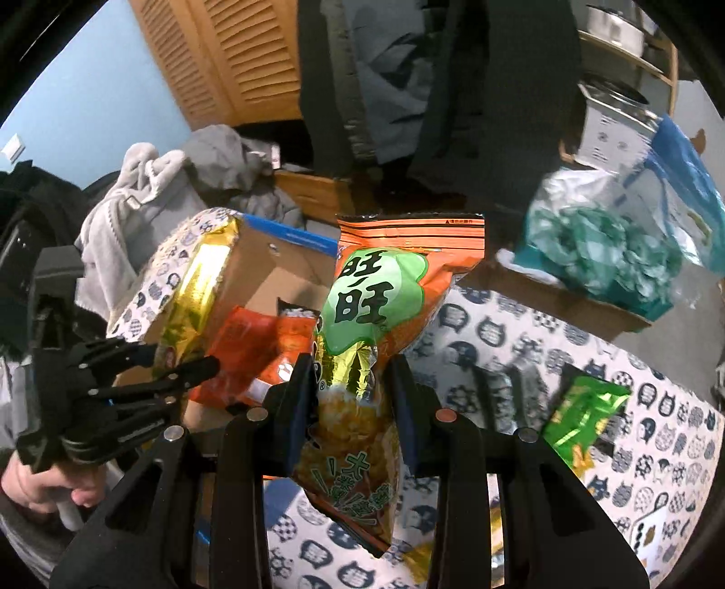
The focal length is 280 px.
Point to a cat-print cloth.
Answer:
[657, 444]

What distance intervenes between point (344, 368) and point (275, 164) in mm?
941

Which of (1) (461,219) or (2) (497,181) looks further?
(2) (497,181)

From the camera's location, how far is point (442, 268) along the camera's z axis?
0.12 m

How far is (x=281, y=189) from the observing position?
925 mm

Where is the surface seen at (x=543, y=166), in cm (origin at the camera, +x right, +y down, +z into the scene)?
(25.9, -16.9, 28.0)

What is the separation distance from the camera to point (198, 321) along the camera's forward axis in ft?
0.62

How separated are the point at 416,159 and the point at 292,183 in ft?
1.68

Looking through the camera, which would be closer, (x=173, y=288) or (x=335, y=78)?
(x=335, y=78)

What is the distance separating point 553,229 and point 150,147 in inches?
33.18

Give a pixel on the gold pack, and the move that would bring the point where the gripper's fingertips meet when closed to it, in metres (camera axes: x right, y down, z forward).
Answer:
[200, 295], offset (-0.115, -0.035, 0.060)

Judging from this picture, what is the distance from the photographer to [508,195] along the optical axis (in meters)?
0.32

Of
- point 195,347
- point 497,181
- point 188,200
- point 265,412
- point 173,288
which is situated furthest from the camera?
point 188,200

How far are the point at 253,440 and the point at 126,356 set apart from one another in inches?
7.36

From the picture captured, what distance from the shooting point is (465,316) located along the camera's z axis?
0.990 feet

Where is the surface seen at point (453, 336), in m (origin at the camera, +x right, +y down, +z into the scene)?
(0.114, 0.048, 0.294)

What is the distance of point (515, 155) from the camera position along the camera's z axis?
0.928 feet

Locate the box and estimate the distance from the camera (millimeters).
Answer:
(272, 277), 416 millimeters

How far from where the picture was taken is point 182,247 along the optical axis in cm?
50.5

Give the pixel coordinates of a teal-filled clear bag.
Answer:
[603, 254]

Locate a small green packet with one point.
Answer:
(585,417)

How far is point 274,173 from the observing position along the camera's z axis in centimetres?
88.4
